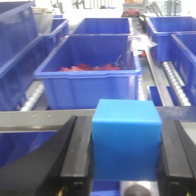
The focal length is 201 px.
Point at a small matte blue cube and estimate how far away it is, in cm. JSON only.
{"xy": [127, 138], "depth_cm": 9.9}
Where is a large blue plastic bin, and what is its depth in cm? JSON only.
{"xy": [88, 87], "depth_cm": 68.4}
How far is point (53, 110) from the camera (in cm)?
71.0
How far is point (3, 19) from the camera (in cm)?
72.2
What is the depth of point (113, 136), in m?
0.099
